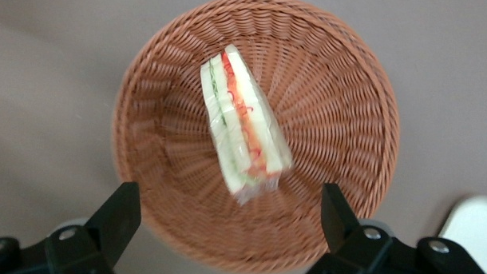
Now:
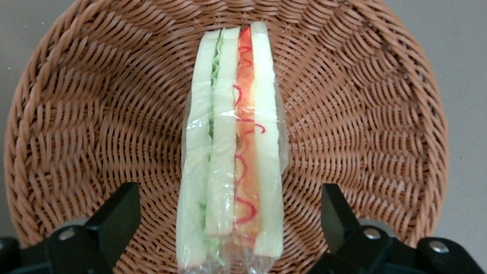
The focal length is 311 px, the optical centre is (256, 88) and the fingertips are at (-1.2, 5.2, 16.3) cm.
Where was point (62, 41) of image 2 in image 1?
[130, 87]
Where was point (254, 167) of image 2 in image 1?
[252, 130]
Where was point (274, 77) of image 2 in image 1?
[250, 76]
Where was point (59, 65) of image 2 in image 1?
[132, 100]
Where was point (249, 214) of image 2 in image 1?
[257, 154]
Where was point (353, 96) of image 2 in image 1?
[333, 82]
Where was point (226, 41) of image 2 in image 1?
[215, 66]
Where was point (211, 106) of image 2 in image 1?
[219, 108]
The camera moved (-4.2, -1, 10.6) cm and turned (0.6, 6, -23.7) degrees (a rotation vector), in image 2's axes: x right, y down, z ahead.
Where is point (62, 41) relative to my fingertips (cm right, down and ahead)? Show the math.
Match in image 1: (130, 87)
Lens distortion: too large to triangulate
Estimated depth ~ 18.8 cm
Right of the camera = (x - centre x) * depth / focal length = (62 - 256) * 18.8 / 311 = -11.7 cm
Down from the camera = (y - centre y) * depth / focal length = (41 - 88) * 18.8 / 311 = -2.8 cm
From the fingertips = (right, down, depth) - fingertips = (-11.7, -2.8, 18.8) - (-1.2, 5.2, 16.3) = (-10.5, -8.0, 2.5) cm
Between the fingers? no
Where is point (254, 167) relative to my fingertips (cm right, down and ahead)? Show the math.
Match in image 1: (252, 130)
Lens distortion: small
Without the rotation = (252, 130) rotated by (-0.6, -6, 23.7) degrees = (203, 122)
Shift in x = 203 - 254 = -51 px
Pixels from centre = 203 - 256 = -53 px
Depth = (focal length * move right - pixels from centre * move ahead) / shift = (311 * (-4.2) - (-53) * 10.6) / (-51) = (-1306.2 - (-561.8)) / (-51) = -744.4 / (-51) = 14.6 cm
Right of the camera = (x - centre x) * depth / focal length = (254 - 256) * 14.6 / 311 = -0.1 cm
Down from the camera = (y - centre y) * depth / focal length = (167 - 88) * 14.6 / 311 = 3.7 cm
From the fingertips = (right, down, depth) - fingertips = (-0.1, 3.7, 14.6) - (-1.2, 5.2, 16.3) = (1.1, -1.5, -1.7) cm
Between the fingers? maybe
